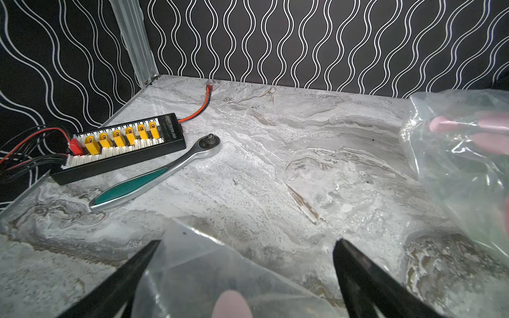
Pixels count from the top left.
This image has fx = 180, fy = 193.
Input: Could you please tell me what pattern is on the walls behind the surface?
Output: The walls are dark with pale wavy lines running up and down.
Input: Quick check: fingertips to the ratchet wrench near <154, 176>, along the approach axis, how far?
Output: I'd say 10.4 centimetres.
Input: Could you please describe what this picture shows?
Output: A close view of a corner surface shows a ratchet wrench resting beside a black board with yellow connectors, with clear plastic holding pinkish items at the right and bottom edges and dark gripper tips at the bottom.
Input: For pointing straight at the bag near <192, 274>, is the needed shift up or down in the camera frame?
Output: Down, toward the bag near <192, 274>.
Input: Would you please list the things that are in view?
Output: In view are a ratchet wrench, a board with yellow connectors, red and black wires, clear plastic with pinkish items, and dark gripper tips.
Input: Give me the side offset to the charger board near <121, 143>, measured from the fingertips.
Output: Looks like 16.2 centimetres to the left.
